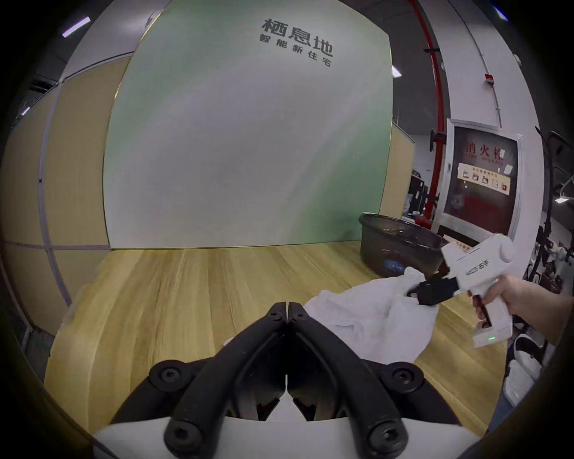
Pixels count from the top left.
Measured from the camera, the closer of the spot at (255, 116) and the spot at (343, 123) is the spot at (255, 116).
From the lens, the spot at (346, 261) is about 55.8 cm away.
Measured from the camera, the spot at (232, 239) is 53.5 cm away.
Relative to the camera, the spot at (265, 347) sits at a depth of 6.7 cm.
